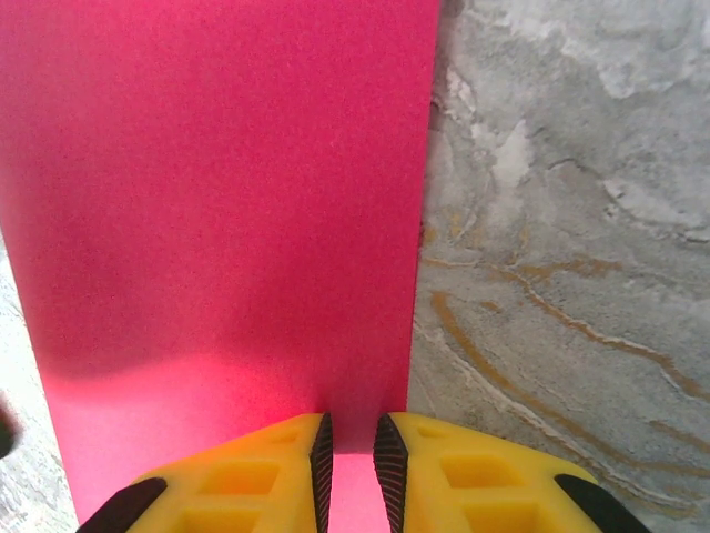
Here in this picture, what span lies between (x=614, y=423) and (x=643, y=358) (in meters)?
0.013

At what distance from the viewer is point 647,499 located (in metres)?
0.071

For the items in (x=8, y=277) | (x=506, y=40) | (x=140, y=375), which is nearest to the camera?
(x=506, y=40)

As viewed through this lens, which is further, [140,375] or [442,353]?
[140,375]

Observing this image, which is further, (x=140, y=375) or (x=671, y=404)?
(x=140, y=375)

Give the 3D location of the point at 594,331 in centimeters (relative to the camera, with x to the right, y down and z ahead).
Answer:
(3.8, 1.0, 6.9)

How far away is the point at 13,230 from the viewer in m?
0.100

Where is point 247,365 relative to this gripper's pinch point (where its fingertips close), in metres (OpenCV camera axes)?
(-0.025, -0.014, 0.002)

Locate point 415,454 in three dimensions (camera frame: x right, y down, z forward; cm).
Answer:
(1.0, 3.1, 7.0)

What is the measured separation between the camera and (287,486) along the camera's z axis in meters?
0.062

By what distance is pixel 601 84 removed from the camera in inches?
2.37

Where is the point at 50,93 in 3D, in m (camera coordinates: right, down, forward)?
(-0.061, -0.035, 0.086)

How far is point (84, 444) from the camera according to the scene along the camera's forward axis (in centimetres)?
12.2

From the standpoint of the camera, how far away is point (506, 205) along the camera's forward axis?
0.230 ft

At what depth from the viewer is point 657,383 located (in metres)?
0.066

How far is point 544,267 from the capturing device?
0.229ft

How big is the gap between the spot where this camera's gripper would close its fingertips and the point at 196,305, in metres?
0.045

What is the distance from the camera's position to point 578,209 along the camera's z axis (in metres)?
0.065

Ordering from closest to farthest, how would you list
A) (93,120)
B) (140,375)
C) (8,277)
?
(93,120)
(140,375)
(8,277)

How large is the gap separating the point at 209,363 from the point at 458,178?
0.068 m

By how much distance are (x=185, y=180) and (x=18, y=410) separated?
6.47 inches

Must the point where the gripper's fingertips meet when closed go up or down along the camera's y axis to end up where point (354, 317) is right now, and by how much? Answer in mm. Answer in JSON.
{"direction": "up", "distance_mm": 26}

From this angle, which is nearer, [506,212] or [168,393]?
[506,212]

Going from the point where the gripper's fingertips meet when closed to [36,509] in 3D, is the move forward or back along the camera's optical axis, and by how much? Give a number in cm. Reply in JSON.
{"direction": "forward", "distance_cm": 10.5}

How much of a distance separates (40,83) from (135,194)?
2.8 cm

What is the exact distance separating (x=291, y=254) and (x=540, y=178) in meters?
0.046

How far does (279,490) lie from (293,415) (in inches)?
1.41
